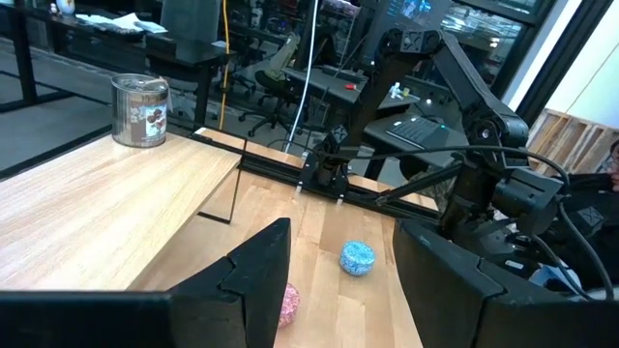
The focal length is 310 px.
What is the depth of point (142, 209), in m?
0.363
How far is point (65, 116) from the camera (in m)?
2.431
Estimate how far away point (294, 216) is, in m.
0.688
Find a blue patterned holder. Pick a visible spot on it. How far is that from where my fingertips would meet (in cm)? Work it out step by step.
Where the fingertips would meet: pixel (341, 232), depth: about 11.0 cm
Blue patterned holder: pixel (358, 257), depth: about 56.6 cm
Forward = object depth - fingertip depth = 56.6 - 11.0 = 45.6 cm
Right of the fingertips: about 7.3 cm
Down from the fingertips: about 12.6 cm
Straight-line distance = sqrt(forward^2 + right^2 + down^2) = sqrt(45.6^2 + 7.3^2 + 12.6^2) = 47.9 cm
